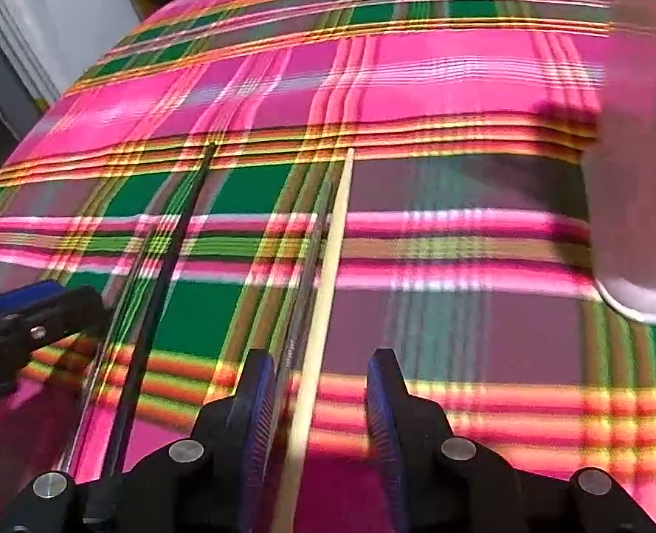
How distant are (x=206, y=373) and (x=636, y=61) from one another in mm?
188

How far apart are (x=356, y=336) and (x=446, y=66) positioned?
0.606 feet

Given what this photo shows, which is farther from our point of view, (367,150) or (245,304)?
(367,150)

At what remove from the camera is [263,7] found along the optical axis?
40.9 centimetres

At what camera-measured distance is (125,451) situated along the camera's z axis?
158 mm

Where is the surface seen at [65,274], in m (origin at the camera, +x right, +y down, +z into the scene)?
(-0.151, 0.005, 0.230)

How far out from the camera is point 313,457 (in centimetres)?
14.2

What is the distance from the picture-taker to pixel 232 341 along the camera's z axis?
6.99 inches

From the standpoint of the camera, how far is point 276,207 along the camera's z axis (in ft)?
0.71

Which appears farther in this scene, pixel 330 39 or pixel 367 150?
pixel 330 39

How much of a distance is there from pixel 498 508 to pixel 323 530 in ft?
0.27

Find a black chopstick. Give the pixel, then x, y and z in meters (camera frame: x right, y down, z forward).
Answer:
(165, 264), at (-0.079, -0.001, 0.213)

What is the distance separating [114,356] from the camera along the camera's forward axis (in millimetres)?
187

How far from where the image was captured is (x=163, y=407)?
16.7 centimetres

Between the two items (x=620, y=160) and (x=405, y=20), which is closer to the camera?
(x=620, y=160)

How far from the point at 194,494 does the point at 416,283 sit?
12.0 cm

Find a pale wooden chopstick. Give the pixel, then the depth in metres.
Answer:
(319, 302), 0.178 metres

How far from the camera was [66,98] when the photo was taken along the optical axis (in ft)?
1.32

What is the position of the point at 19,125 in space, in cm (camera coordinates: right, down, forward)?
(-143.0, -64.6, 168.0)
